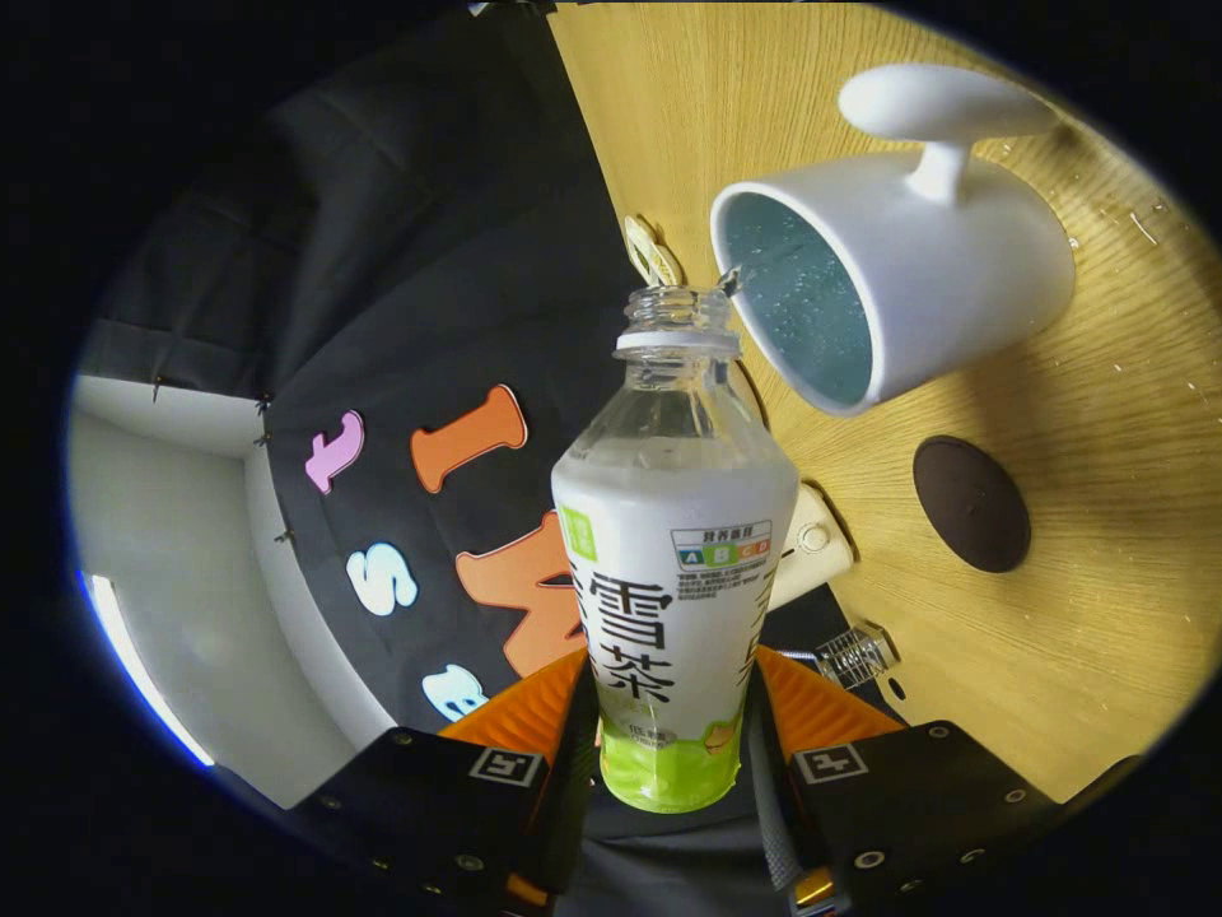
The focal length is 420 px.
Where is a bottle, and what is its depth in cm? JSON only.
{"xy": [672, 599], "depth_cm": 8.4}
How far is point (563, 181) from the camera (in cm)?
82.4
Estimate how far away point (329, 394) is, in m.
0.909
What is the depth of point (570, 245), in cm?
84.3
